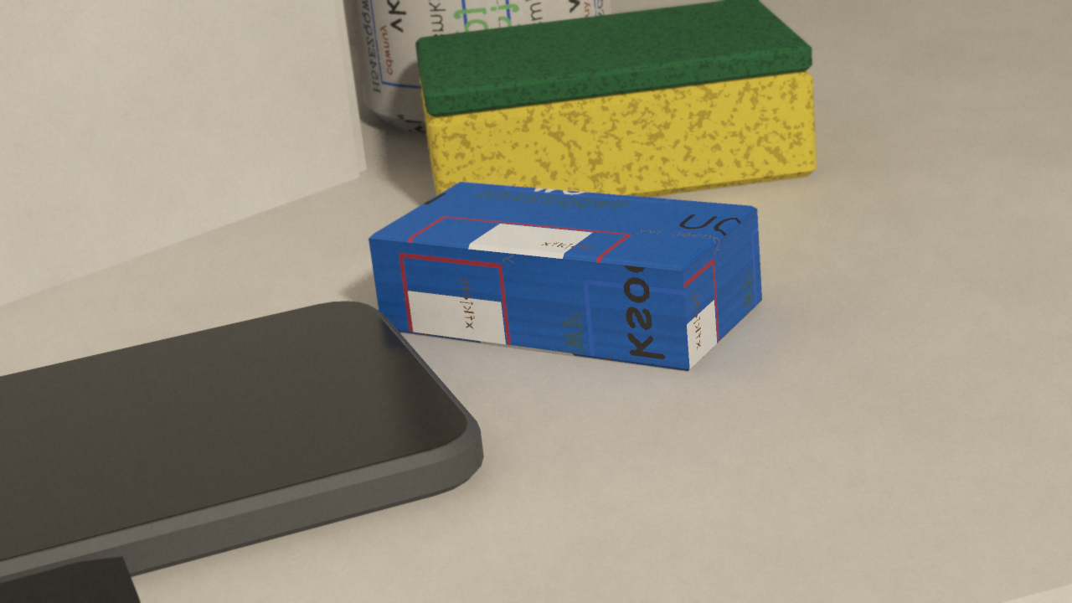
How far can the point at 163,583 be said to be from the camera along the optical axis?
0.261 metres

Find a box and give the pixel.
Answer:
[570, 272]

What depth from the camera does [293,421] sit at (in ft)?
0.952

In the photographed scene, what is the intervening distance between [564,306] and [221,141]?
0.128 m

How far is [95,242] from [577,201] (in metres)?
0.121

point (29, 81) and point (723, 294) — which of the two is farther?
point (29, 81)

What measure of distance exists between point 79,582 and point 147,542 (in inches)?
0.96

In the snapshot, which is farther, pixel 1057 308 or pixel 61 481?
pixel 1057 308

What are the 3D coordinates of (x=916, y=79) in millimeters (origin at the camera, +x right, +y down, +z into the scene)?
(105, -61, 477)

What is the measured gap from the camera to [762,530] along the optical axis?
0.846 ft

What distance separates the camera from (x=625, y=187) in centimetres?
40.3

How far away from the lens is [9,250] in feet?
1.247

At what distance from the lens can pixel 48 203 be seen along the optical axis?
0.384 meters

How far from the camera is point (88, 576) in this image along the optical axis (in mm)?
238

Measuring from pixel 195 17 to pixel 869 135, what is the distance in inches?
6.63

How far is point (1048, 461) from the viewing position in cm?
26.9

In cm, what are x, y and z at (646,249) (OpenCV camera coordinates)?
(2.0, -0.9, 31.4)

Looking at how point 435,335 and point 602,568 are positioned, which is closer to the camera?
point 602,568
